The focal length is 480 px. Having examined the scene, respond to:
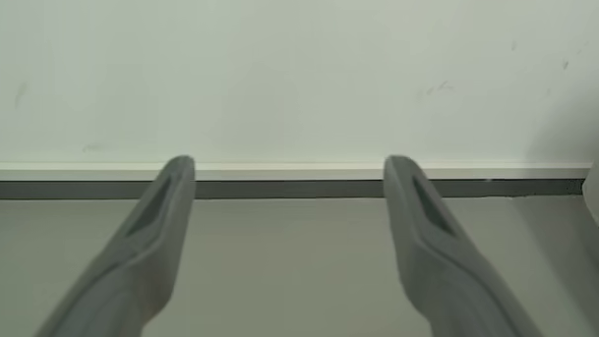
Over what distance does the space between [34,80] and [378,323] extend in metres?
0.541

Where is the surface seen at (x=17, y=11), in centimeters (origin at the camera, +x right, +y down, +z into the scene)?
(-33.4, -18.7, 54.4)

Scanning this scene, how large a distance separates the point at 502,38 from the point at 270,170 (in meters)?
0.369

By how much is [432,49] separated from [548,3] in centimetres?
15.6

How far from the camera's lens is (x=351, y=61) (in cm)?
63.1

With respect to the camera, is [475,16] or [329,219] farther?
[329,219]

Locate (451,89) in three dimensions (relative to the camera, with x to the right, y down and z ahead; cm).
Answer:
(21.7, -11.1, 67.3)

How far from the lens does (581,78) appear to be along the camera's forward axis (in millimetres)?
683

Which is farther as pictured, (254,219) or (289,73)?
(254,219)

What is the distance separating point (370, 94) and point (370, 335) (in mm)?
318

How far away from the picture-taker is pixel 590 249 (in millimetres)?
667

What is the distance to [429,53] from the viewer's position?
2.083 feet

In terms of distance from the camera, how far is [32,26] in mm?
556

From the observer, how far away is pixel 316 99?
66.1 cm

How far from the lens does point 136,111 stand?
2.107 feet

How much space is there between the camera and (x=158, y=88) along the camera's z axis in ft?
2.052

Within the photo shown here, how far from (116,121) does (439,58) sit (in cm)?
44.8

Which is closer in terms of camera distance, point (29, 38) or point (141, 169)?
point (29, 38)

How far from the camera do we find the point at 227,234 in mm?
703

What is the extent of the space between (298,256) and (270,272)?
0.049 metres

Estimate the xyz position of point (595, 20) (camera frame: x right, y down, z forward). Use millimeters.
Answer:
(396, -198, 628)
